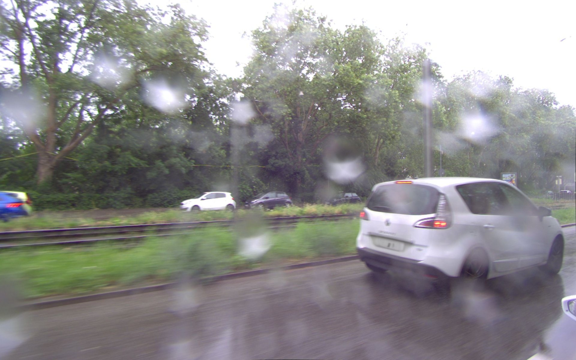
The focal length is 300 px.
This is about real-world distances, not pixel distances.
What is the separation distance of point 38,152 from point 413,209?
25.4 meters

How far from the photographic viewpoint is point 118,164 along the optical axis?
20.5 m

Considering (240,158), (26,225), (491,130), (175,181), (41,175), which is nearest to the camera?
(26,225)

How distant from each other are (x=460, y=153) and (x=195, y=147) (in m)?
46.7

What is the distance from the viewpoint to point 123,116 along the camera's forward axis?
26526 millimetres

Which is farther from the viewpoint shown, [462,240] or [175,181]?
[175,181]

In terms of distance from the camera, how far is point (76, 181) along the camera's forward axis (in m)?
21.0

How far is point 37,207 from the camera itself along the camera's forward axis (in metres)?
12.1

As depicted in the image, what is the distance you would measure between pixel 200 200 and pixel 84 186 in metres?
9.11

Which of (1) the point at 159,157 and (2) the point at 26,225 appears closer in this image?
(2) the point at 26,225

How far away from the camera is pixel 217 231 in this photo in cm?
556

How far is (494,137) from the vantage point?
157 feet

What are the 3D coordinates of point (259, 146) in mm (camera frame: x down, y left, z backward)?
(-3250, 2976, -28355)

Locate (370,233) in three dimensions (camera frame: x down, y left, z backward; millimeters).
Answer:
(690, -1121, -4137)

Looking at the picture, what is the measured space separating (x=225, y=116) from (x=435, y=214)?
2561 cm

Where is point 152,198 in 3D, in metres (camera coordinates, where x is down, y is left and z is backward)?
(1.22, 10.79, -23.19)

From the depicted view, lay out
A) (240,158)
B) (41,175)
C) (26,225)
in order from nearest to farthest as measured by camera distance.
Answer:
(26,225) → (41,175) → (240,158)

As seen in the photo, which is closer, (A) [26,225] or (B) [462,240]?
(B) [462,240]

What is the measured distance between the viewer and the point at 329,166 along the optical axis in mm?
34683

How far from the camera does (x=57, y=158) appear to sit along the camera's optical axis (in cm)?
2128

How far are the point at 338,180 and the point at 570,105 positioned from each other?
69.6 metres

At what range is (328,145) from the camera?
1414 inches

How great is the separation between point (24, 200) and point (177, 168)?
11637 millimetres
